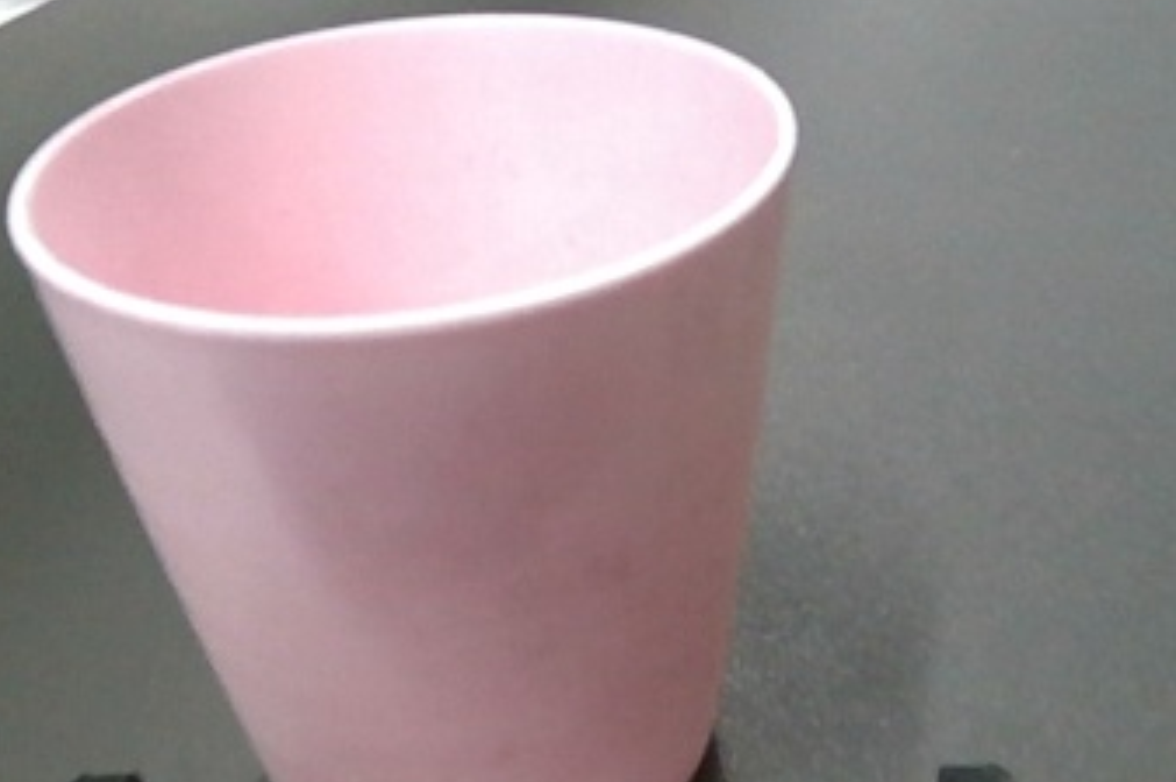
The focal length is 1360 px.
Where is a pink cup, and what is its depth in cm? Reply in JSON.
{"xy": [521, 473], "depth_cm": 11.4}
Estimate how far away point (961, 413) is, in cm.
23.3
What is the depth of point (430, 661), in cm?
12.7
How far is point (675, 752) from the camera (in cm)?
15.4
